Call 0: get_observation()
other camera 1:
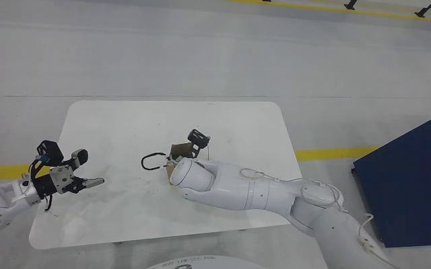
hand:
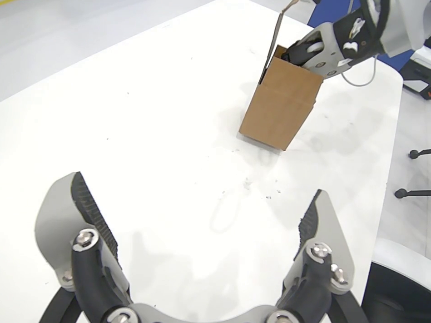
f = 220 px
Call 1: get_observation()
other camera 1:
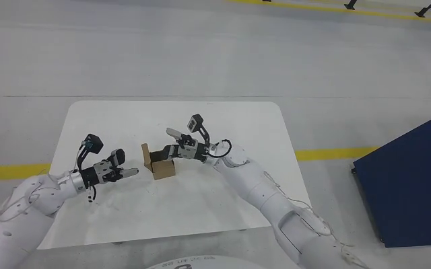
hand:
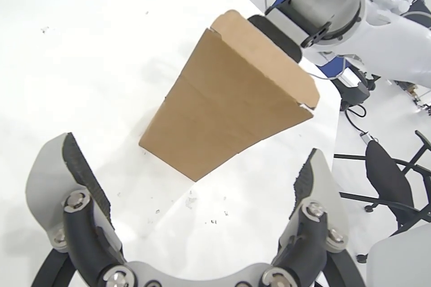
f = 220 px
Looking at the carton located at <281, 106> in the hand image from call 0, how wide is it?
About 0.079 m across.

